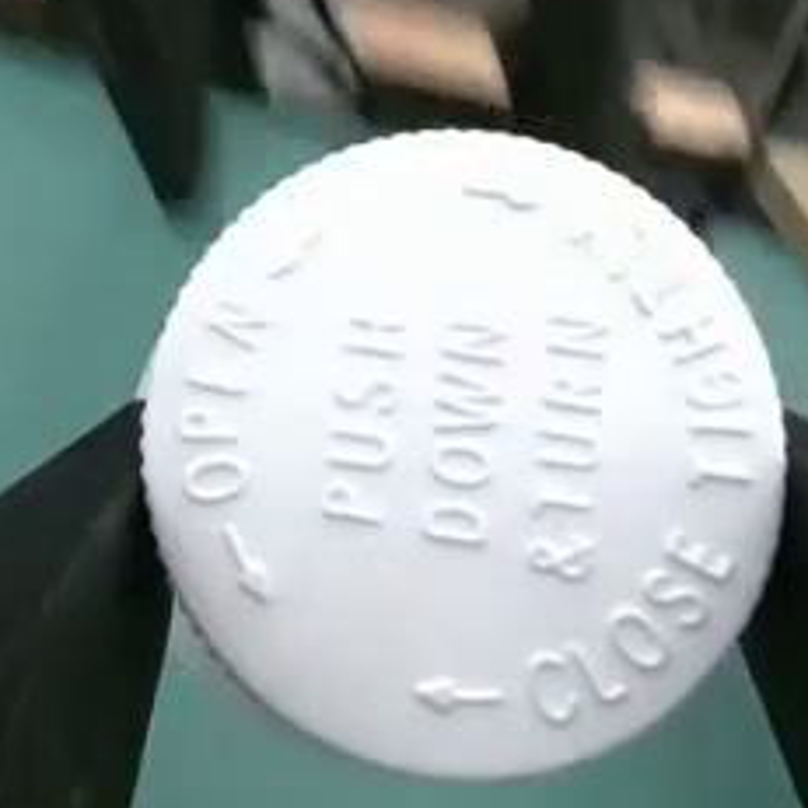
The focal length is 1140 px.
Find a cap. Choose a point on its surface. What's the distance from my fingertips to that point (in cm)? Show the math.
Where the fingertips would meet: pixel (437, 440), depth ≈ 10.9 cm
Cap: pixel (466, 463), depth ≈ 8.7 cm
Forward = object depth - fingertip depth = 8.7 - 10.9 = -2.2 cm
Right of the fingertips ≈ 0.0 cm
Down from the fingertips ≈ -0.2 cm
Distance = √(forward² + right² + down²) = √((-2.2)² + 0.0² + (-0.2)²) = 2.2 cm
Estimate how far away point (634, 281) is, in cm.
9.1
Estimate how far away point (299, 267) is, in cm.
9.2
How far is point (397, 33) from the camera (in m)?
0.676
